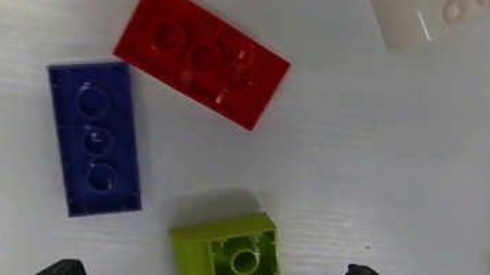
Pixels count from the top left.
- Suppose the camera faces due south. Is the red lego at <175, 40> on the east or west side of the purple-blue lego at <92, 93>? Format: JSON
- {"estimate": "west"}
- When shrinking the frame from the left edge only, which survives the crop longest, the purple-blue lego at <92, 93> or the red lego at <175, 40>? Format: JSON
- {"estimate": "the red lego"}
- Taking the top-left corner as the origin, which would have the maximum y pixel coordinate, the purple-blue lego at <92, 93> or the red lego at <175, 40>? Format: JSON
- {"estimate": "the purple-blue lego"}
